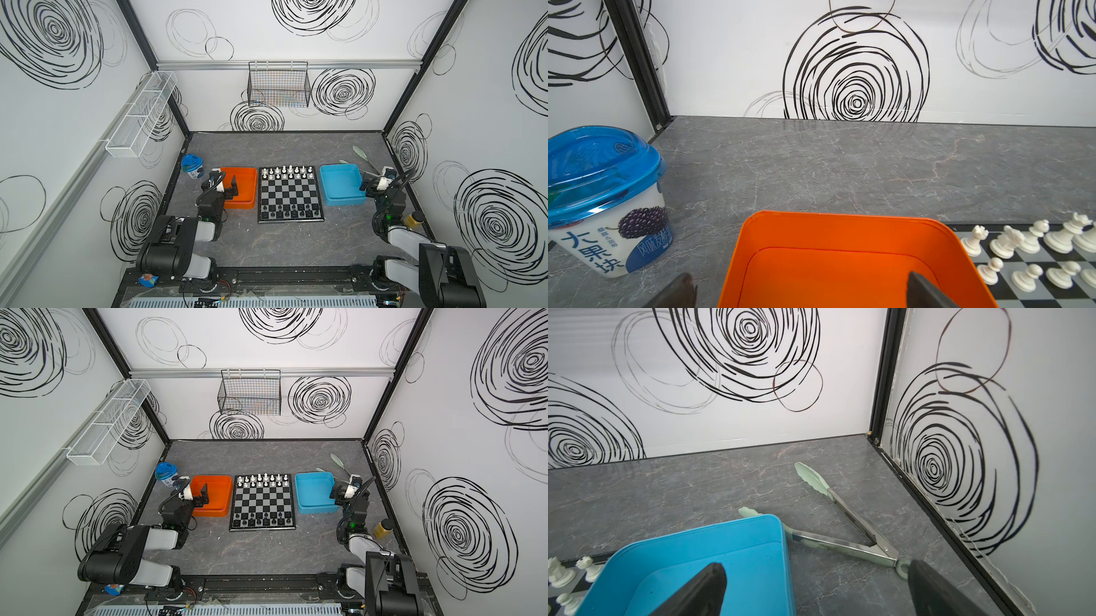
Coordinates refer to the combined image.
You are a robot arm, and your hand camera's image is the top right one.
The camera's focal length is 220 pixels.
Side offset from my fingertips to the yoghurt cup @ [582, 200]? Roughly is fine. Left: 15 cm
Is the gripper going to be short of the yoghurt cup @ [582, 200] even after moving 3.8 cm in the direction it points? Yes or no? Yes
